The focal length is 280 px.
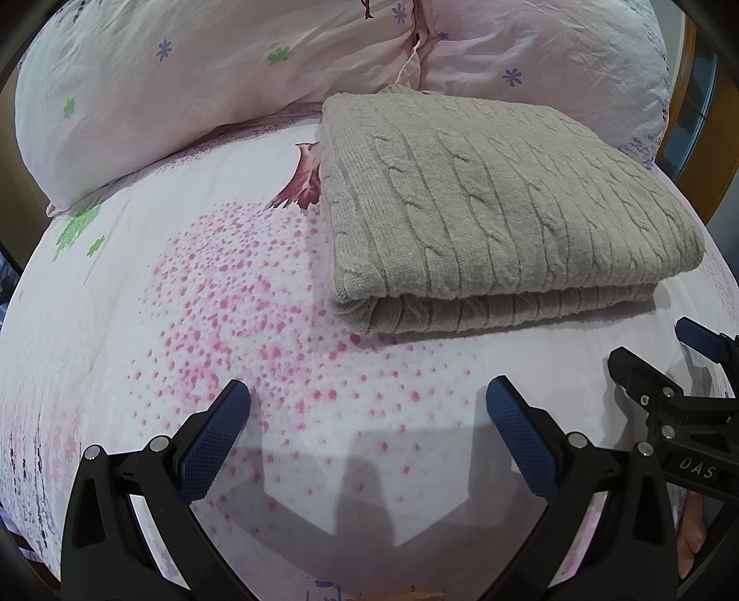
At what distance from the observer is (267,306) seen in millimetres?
136

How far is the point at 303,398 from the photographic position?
113mm

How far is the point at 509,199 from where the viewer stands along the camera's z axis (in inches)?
3.97

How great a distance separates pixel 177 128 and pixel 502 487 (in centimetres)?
38.0

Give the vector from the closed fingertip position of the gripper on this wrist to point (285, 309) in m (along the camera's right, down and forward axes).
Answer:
(-0.040, -0.032, 0.005)

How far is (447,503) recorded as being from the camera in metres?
0.089

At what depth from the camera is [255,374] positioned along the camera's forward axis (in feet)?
0.388

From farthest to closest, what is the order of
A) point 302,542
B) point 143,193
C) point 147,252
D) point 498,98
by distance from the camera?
point 498,98 → point 143,193 → point 147,252 → point 302,542

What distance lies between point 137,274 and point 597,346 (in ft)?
0.977

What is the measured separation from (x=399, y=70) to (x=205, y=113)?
0.206 meters

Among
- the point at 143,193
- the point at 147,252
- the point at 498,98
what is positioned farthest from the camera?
the point at 498,98

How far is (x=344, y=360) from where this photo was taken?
0.122 meters

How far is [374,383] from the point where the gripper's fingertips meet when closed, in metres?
0.014

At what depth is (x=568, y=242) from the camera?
0.317 feet

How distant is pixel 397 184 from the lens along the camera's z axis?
0.339ft

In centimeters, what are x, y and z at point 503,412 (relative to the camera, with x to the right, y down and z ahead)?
(5.0, 4.1, 9.2)

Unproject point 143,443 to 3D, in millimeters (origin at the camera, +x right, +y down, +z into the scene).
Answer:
(-110, 69, 94)

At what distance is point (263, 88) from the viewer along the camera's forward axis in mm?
210

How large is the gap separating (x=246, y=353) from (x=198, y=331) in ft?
0.108

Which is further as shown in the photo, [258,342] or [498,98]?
[498,98]

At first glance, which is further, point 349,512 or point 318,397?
point 318,397

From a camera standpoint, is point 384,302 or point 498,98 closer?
point 384,302

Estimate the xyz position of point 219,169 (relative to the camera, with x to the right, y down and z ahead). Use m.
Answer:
(-0.132, -0.118, 0.209)

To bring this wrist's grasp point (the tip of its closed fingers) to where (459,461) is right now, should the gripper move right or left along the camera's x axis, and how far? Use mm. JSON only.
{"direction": "right", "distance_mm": 37}

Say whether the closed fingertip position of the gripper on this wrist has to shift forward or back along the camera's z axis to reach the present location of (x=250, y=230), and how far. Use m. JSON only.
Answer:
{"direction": "forward", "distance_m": 0.035}

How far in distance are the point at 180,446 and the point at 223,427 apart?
0.022 metres

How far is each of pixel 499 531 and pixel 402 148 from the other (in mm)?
167
